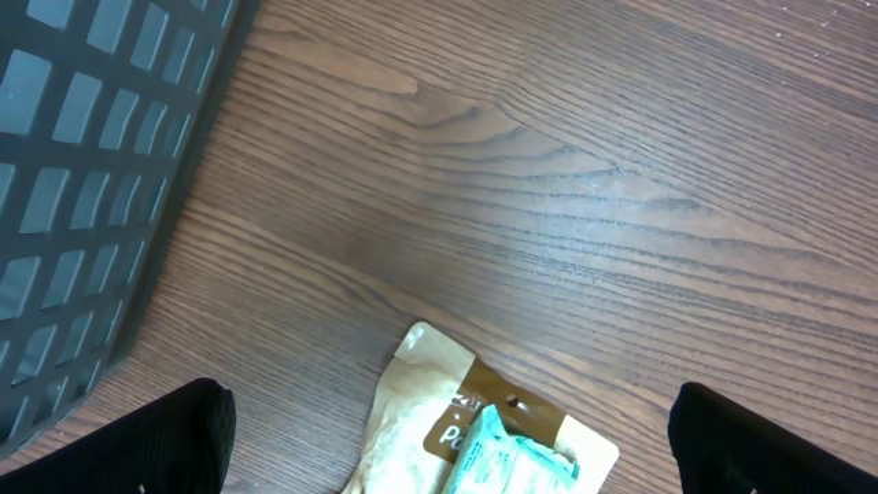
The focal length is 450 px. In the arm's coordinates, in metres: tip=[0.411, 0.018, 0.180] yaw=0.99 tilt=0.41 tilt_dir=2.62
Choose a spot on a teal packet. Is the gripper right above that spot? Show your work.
Teal packet: at (508, 465)
Going straight down, the gripper lands at: (449, 289)
Error right in the image ≈ 0.035 m
Error up in the image ≈ -0.094 m
Image right, in the arm's axes = (cos(yaw), sin(yaw)) = (cos(0.99), sin(0.99)) = (0.549, 0.836)
Image up, in the arm's axes = (-sin(yaw), cos(yaw)) = (-0.836, 0.549)
Move = error right × image right + error up × image up = 0.035 × (0.549, 0.836) + (-0.094) × (-0.836, 0.549) = (0.098, -0.022) m
New position = tip + move = (0.411, 0.018) + (0.098, -0.022) = (0.509, -0.004) m
Distance to move = √(0.098² + (-0.022)²) = 0.100 m
Lined up (within 0.02 m)? 0.100 ≥ 0.02, so no
